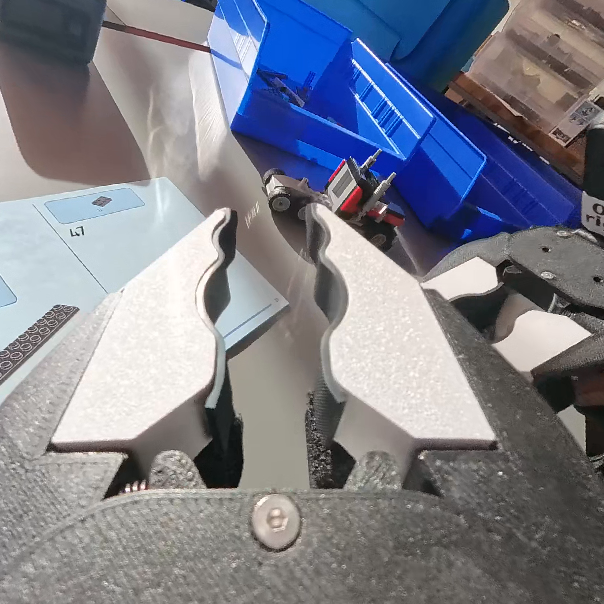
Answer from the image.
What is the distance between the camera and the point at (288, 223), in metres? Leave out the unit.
0.321

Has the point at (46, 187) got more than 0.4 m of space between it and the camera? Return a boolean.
False

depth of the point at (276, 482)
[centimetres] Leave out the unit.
18.1

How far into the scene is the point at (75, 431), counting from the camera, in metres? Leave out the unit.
0.065

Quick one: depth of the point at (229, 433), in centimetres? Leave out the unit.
18.1

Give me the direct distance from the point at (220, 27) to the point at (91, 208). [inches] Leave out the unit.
15.2

